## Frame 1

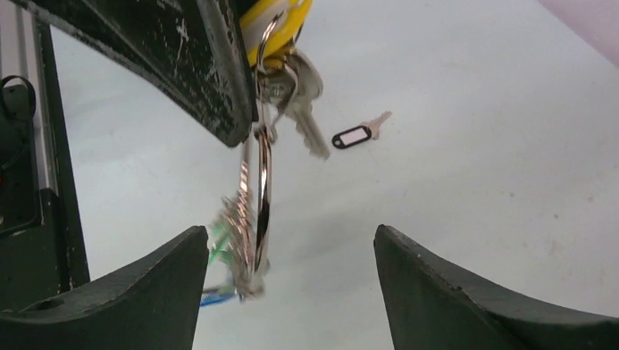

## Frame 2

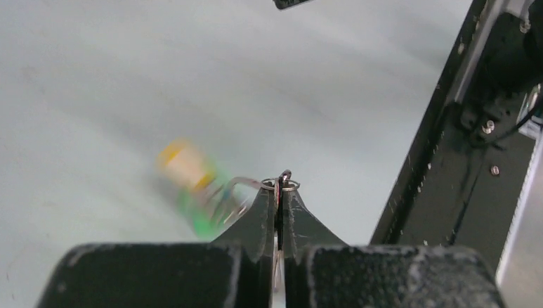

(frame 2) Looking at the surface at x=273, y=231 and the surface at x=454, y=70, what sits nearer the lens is the surface at x=273, y=231.
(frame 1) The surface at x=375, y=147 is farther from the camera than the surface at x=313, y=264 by eighty-two millimetres.
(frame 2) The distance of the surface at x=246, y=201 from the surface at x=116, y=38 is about two hundred forty-eight millimetres.
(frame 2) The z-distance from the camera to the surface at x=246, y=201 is three hundred thirty-two millimetres.
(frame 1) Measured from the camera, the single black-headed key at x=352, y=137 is four hundred forty-seven millimetres away.
